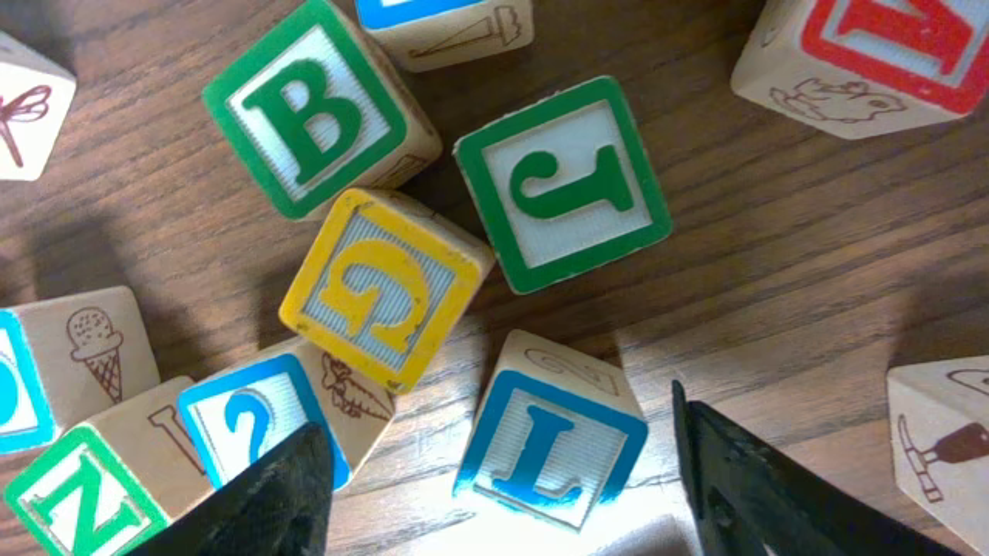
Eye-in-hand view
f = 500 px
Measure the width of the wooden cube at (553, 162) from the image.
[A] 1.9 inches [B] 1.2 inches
[B]
